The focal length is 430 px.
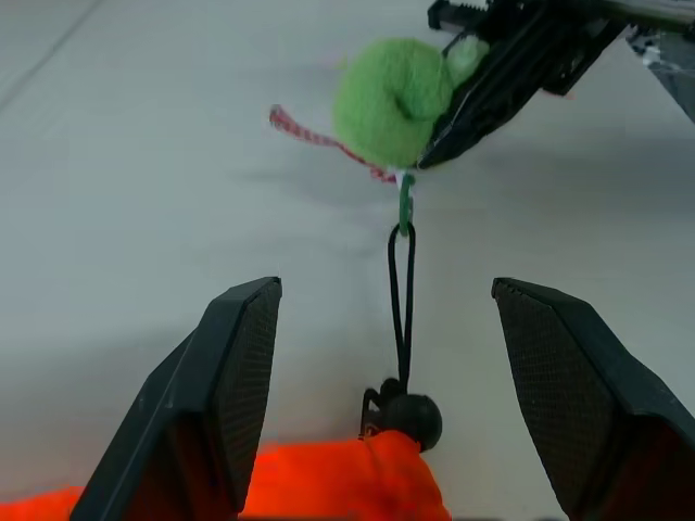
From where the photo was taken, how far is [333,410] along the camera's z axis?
0.424ft

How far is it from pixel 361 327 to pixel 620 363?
0.301 feet

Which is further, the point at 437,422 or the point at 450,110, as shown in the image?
the point at 450,110

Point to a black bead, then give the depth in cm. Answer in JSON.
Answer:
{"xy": [413, 419], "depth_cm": 10.7}

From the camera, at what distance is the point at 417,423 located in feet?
0.350

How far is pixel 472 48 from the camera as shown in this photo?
0.469ft

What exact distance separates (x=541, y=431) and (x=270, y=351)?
5.7 cm

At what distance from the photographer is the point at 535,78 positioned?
152 mm

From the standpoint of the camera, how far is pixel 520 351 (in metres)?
0.089

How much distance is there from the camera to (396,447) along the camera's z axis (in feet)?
0.344

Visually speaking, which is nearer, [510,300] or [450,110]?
[510,300]

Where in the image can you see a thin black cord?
(402, 305)

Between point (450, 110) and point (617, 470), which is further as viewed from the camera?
point (450, 110)

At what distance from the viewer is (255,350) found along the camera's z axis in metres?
0.080

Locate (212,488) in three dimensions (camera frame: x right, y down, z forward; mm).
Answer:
(-21, 35, 64)

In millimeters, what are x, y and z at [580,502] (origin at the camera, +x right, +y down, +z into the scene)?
(36, 38, 66)

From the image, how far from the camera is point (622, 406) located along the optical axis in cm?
6.0

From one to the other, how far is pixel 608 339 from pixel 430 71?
105mm
